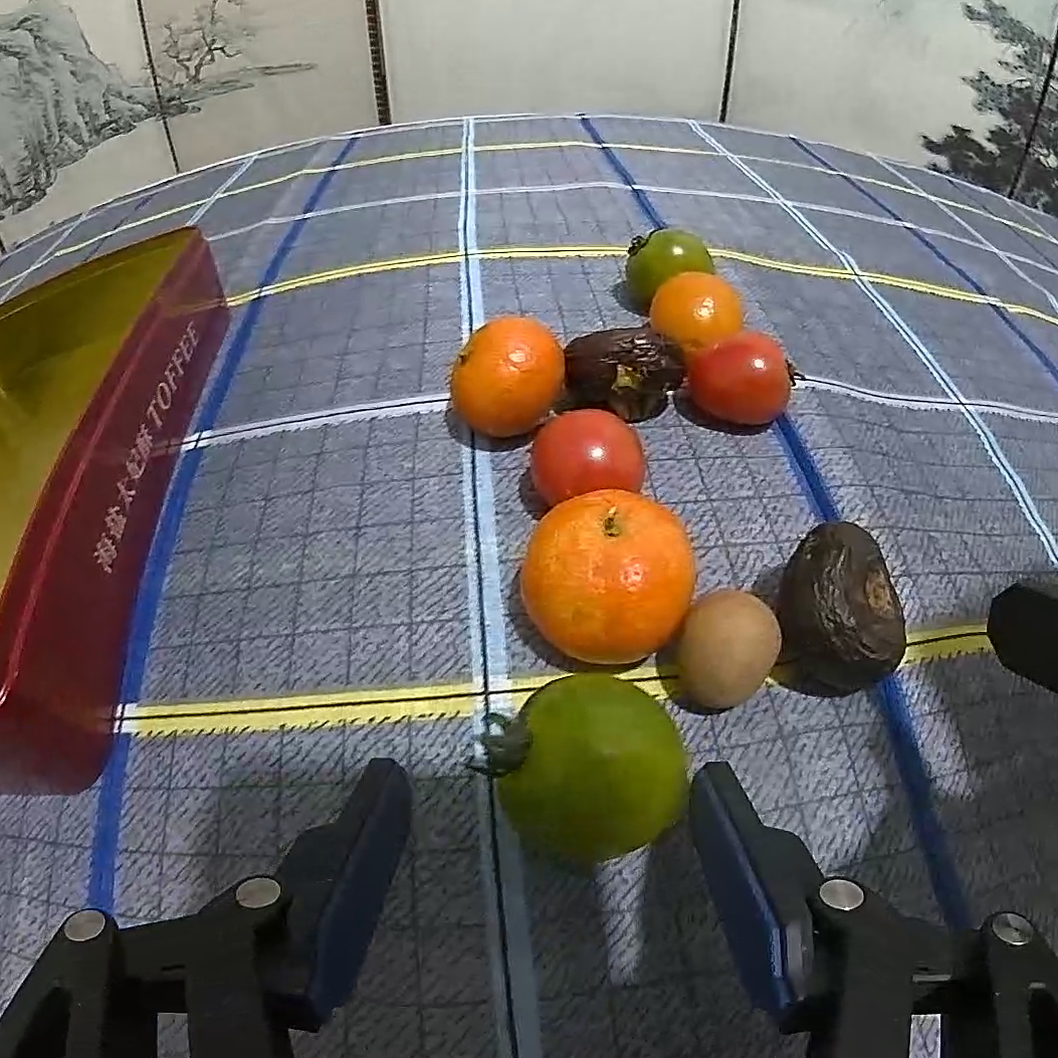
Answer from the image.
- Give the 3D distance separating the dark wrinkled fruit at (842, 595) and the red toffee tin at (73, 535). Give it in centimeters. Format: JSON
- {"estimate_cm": 19.1}
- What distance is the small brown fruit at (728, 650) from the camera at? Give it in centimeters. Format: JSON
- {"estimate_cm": 12.9}
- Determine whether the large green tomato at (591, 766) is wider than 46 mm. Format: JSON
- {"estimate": false}
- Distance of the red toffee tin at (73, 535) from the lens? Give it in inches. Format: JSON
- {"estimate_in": 5.0}
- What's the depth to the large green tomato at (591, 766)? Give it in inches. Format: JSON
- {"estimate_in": 4.1}
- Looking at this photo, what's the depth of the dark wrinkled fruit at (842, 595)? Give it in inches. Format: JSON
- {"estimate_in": 5.0}
